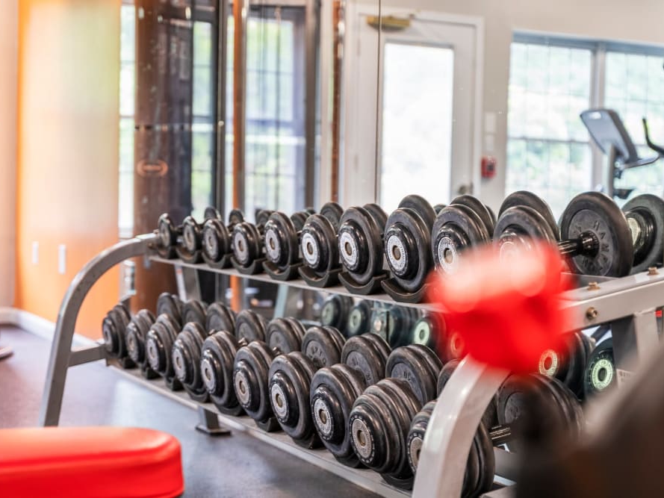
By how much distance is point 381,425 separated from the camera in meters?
1.91

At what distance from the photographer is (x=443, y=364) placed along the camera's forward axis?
2179mm

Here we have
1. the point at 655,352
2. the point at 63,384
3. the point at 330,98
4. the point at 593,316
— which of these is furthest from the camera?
the point at 330,98

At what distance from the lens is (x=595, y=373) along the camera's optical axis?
2.00 m

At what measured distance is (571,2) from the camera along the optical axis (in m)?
2.96

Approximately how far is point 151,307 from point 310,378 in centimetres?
233

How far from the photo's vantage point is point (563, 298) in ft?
4.76

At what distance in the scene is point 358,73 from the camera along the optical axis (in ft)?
11.2

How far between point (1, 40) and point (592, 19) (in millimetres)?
4493

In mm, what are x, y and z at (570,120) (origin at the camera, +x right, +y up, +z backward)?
(917, 494, -3084)

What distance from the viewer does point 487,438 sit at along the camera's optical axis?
175 centimetres

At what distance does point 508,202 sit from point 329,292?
1.86 ft

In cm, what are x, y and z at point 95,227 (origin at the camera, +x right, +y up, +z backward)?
(-144, 13, -492)

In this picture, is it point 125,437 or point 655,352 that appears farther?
point 125,437

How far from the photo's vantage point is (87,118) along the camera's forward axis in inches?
198

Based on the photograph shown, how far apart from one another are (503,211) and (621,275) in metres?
0.34

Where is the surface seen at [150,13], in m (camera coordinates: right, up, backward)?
(-0.96, 1.25, -4.28)

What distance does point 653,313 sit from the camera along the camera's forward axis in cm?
161

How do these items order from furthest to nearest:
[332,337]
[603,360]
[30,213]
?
[30,213] > [332,337] > [603,360]

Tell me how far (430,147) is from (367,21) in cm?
58

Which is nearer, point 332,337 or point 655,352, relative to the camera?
point 655,352

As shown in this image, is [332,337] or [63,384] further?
[63,384]

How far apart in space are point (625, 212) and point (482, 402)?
36.3 inches
